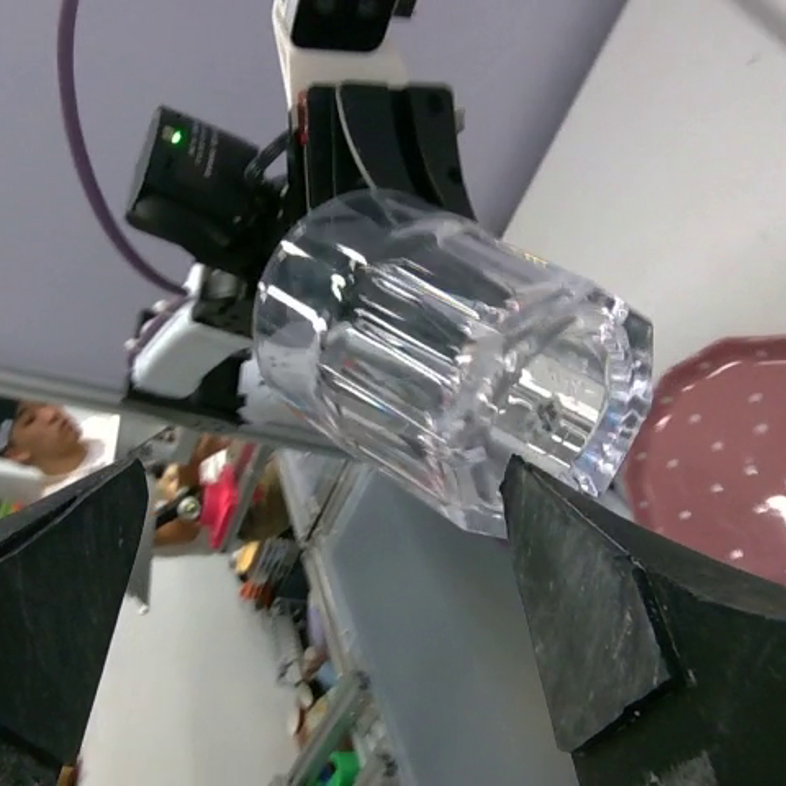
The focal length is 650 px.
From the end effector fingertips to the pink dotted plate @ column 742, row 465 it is 445 millimeters.
